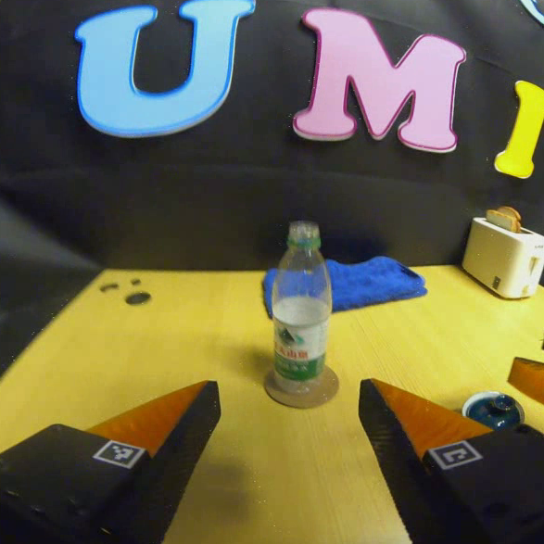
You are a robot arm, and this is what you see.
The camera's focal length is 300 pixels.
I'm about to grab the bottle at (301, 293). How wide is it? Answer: 6.1 centimeters
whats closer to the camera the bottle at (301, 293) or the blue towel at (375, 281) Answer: That would be the bottle.
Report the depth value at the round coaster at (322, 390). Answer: About 35.9 centimeters from the camera.
